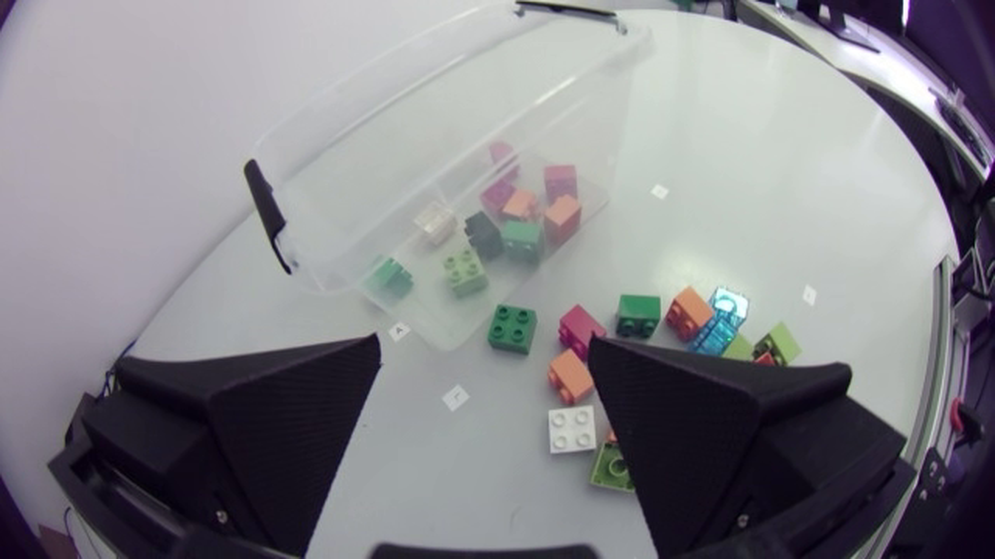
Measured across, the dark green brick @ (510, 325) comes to 1.4 inches.
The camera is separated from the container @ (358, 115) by 10.8 inches.
